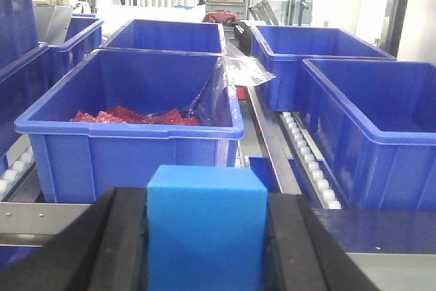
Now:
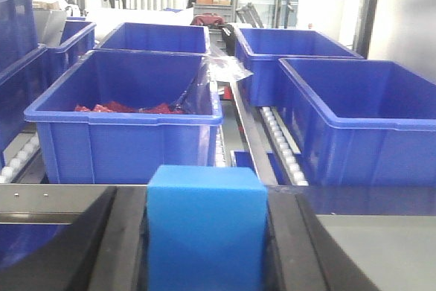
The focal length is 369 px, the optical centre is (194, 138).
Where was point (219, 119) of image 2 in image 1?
[241, 132]
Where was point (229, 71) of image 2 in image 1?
[248, 73]
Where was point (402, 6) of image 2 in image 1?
out of view
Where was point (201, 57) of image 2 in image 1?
[216, 58]
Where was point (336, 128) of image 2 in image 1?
[379, 143]
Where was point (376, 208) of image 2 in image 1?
[426, 239]
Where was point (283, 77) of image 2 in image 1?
[307, 79]
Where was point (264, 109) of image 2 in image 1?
[285, 114]
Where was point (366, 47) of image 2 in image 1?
[395, 47]
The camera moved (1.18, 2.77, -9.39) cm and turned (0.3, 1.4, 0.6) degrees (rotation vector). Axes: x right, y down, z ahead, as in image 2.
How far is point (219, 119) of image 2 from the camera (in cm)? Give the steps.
In image 1: (241, 132)
Lens distortion: small
With the camera's turn undone = (241, 132) rotated by (-0.3, -1.4, -0.6) degrees = (232, 134)
Parallax in y = 134 - 119 = 15 px
Pixels from centre = 134 - 138 = -4 px
Depth = (focal length * move down - pixels from centre * move ahead) / parallax = (369 * 2.77 - (-4) * (-9.39)) / 15 = (1022.13 - 37.56) / 15 = 984.57 / 15 = 65.6 cm
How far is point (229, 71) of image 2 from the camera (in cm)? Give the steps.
In image 1: (248, 73)
Lens distortion: small
With the camera's turn undone = (248, 73) rotated by (-0.3, -1.4, -0.6) degrees = (238, 75)
Parallax in x = 238 - 229 = 9 px, too small to triangulate
Estimated depth ≈ 90.1 cm
